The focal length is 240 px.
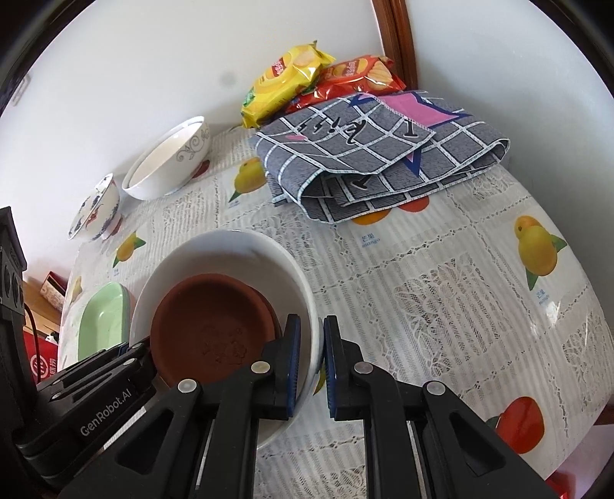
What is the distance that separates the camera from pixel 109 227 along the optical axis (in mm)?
371

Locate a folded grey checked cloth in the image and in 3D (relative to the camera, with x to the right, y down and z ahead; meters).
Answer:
(383, 153), at (0.073, -0.110, 0.215)

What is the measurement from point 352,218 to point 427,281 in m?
0.089

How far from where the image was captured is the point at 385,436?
0.046 m

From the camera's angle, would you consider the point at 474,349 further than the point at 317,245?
No

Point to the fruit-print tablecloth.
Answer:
(441, 291)

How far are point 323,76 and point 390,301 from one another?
369 millimetres

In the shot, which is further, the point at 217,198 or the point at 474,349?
the point at 217,198

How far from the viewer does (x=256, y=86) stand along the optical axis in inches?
12.66

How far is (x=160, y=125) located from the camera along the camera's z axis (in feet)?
1.237

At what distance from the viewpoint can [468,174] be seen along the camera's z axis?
0.639 ft

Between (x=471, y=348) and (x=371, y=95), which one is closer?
(x=471, y=348)

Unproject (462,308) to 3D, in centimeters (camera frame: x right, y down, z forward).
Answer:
(11.5, 3.6, 15.2)

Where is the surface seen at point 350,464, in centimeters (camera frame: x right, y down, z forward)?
(2.7, 14.1, 11.9)

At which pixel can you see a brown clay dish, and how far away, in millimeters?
(207,321), 123 millimeters

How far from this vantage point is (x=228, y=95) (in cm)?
38.7

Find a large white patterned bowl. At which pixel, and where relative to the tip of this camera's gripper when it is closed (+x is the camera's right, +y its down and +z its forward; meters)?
[169, 162], offset (-0.212, -0.183, 0.151)

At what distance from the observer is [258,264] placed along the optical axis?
5.09 inches

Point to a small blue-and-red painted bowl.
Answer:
(96, 211)

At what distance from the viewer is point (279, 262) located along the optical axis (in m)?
0.119

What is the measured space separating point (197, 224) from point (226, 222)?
0.051 m

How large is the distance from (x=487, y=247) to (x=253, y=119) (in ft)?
1.259
